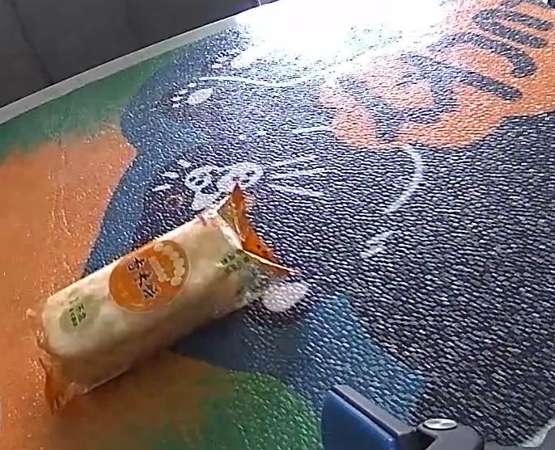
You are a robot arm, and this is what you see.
(1) From the camera's point of view, is the spot at pixel x=230, y=442 or the spot at pixel x=425, y=437 farther away? Use a full sentence.
Solution: Comparing the spot at pixel x=425, y=437 with the spot at pixel x=230, y=442, the object at greater depth is the spot at pixel x=230, y=442.
(2) How far away from the viewer does the spot at pixel x=264, y=415 sit (cm)? Round it. Use a full sentence.
Solution: The spot at pixel x=264, y=415 lies at roughly 19 centimetres from the camera.
(3) Which is at a greater distance from the camera, the spot at pixel x=235, y=239 or the spot at pixel x=468, y=22? Use a full sentence.
Solution: Between the spot at pixel x=235, y=239 and the spot at pixel x=468, y=22, the more distant from the lens is the spot at pixel x=468, y=22.
(4) Tell me the distance from the viewpoint to the spot at pixel x=111, y=415. Report lengths in cm. Round it. Use a full sentence.
Solution: As far as I can tell, the spot at pixel x=111, y=415 is 21 centimetres from the camera.
(5) Judge whether the spot at pixel x=129, y=382 lies more than 50 centimetres away from the camera. Write 1 for yes and 0 for no.
Solution: 0
(6) Find the distance between the spot at pixel x=230, y=442 and the spot at pixel x=111, y=415. Report lengths in cm. Round it. Use a full sentence.
Solution: distance from the spot at pixel x=230, y=442 to the spot at pixel x=111, y=415 is roughly 5 centimetres
